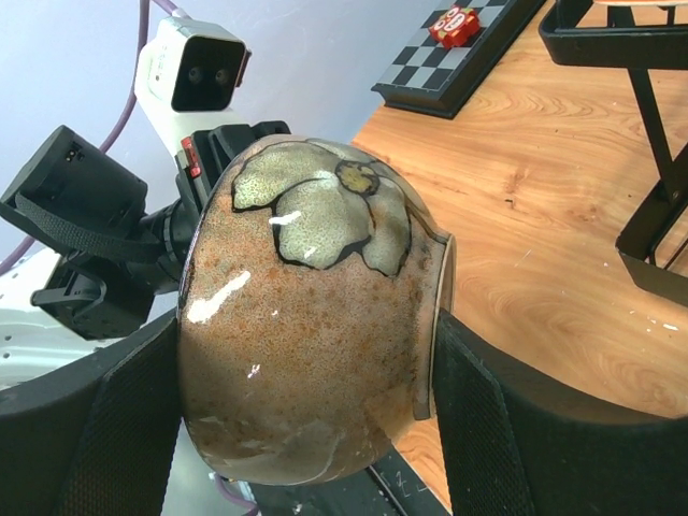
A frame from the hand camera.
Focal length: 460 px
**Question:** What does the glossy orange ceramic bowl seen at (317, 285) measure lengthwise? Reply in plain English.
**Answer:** Looks like 3.8 inches.

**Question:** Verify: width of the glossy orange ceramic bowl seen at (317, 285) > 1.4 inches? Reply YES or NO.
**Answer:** YES.

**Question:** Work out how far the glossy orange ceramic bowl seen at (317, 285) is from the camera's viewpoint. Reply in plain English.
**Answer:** It's 4.5 inches away.

